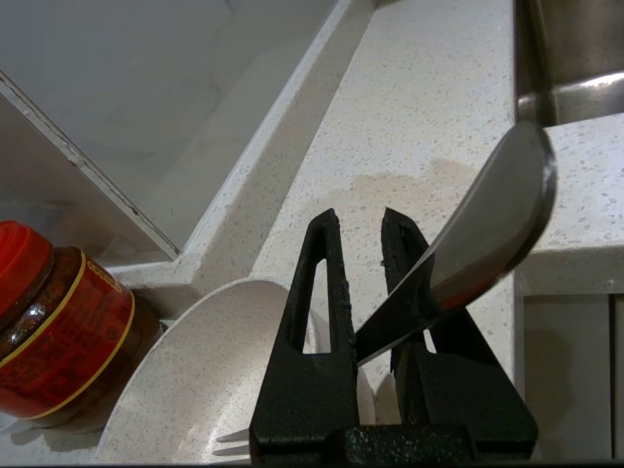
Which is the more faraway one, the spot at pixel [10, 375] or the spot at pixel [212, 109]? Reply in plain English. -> The spot at pixel [212, 109] is further away.
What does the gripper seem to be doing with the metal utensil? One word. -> Holding
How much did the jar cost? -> Can't tell from the photo
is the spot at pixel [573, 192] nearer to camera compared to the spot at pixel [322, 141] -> yes
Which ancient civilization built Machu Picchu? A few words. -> The Inca civilization
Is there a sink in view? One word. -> Yes
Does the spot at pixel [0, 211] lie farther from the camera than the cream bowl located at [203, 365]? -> yes
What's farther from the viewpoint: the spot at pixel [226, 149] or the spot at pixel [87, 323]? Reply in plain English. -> The more distant is the spot at pixel [226, 149].
